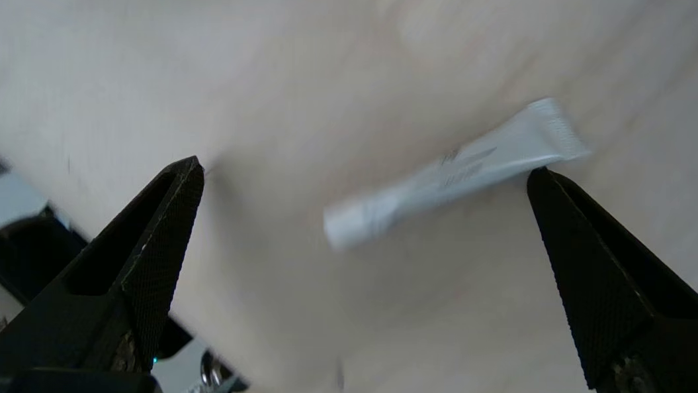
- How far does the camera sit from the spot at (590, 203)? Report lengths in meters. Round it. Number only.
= 0.10
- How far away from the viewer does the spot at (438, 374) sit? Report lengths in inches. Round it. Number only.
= 6
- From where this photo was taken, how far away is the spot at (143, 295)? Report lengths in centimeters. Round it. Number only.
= 8
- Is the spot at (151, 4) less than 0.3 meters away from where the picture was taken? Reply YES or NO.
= YES
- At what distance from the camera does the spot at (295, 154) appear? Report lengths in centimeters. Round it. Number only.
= 13
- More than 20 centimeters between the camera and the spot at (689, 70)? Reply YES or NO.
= NO
